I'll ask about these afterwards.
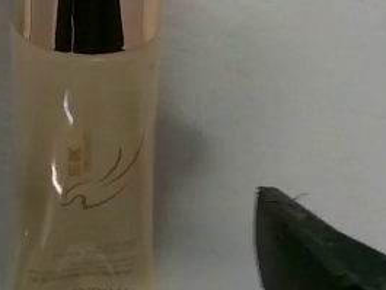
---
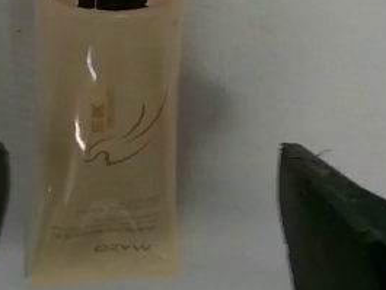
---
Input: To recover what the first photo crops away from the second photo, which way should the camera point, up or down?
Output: down
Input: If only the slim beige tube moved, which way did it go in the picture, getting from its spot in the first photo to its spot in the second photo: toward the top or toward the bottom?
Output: toward the top
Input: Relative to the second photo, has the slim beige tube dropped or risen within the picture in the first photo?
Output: dropped
